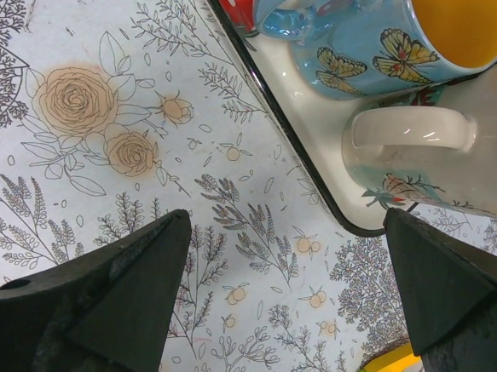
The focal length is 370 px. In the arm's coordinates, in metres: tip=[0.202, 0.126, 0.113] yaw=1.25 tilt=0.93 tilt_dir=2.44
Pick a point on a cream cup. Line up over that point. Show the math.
Cream cup: pixel (487, 146)
Going straight down, the gripper lands at: (215, 194)
Offset right in the picture ~ 0.095 m
Offset up in the picture ~ 0.029 m
Picture right, in the arm's axes = (cos(yaw), sin(yaw)) = (cos(1.25), sin(1.25)) = (0.315, 0.949)
Picture up, in the arm's axes = (-sin(yaw), cos(yaw)) = (-0.949, 0.315)
Move = offset right * picture right + offset up * picture up = 0.095 * (0.315, 0.949) + 0.029 * (-0.949, 0.315) = (0.002, 0.099) m
New position = tip + move = (0.202, 0.126) + (0.002, 0.099) = (0.204, 0.225) m
Length of the move = sqrt(0.002**2 + 0.099**2) = 0.099 m
Lined up before the move (within 0.02 m)? 0.099 >= 0.02, so no
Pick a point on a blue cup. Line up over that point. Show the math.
Blue cup: pixel (401, 23)
Going straight down, the gripper lands at: (215, 194)
Offset right in the picture ~ 0.059 m
Offset up in the picture ~ 0.086 m
Picture right, in the arm's axes = (cos(yaw), sin(yaw)) = (cos(1.25), sin(1.25)) = (0.315, 0.949)
Picture up, in the arm's axes = (-sin(yaw), cos(yaw)) = (-0.949, 0.315)
Move = offset right * picture right + offset up * picture up = 0.059 * (0.315, 0.949) + 0.086 * (-0.949, 0.315) = (-0.063, 0.083) m
New position = tip + move = (0.202, 0.126) + (-0.063, 0.083) = (0.139, 0.209) m
Length of the move = sqrt((-0.063)**2 + 0.083**2) = 0.104 m
Lined up before the move (within 0.02 m)? 0.104 >= 0.02, so no
